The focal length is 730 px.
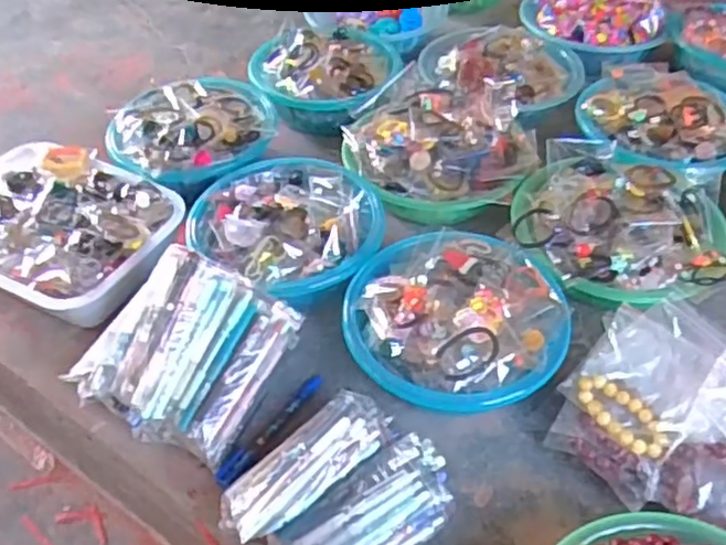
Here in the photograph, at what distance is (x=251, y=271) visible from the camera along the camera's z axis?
76.3 cm

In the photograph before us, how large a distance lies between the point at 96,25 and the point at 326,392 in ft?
3.04

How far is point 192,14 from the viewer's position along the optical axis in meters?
1.39

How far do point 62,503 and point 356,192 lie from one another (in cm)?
51.8

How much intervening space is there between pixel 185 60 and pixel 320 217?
566 millimetres

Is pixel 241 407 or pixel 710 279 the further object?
pixel 710 279

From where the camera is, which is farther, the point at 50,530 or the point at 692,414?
the point at 50,530

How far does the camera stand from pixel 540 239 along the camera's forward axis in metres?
0.82

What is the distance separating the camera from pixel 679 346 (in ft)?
2.36

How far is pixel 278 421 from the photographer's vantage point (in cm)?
72.8

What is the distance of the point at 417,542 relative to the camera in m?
0.64

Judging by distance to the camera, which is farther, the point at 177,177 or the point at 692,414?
the point at 177,177

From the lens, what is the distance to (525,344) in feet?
2.29

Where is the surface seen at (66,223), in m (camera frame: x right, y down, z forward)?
(-0.344, -0.057, 0.842)

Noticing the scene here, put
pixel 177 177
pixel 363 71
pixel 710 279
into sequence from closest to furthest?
pixel 710 279, pixel 177 177, pixel 363 71

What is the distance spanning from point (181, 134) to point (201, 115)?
0.05 m

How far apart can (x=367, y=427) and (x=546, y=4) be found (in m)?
0.85

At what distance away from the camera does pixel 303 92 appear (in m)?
1.04

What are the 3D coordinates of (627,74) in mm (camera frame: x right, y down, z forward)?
(392, -294, 1077)

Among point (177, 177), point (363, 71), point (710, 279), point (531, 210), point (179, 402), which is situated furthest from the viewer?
point (363, 71)

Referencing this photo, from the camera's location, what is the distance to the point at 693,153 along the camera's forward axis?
2.933 feet

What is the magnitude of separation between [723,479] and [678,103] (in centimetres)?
54.1

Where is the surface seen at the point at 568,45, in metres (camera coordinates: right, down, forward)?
(0.321, -0.354, 1.132)
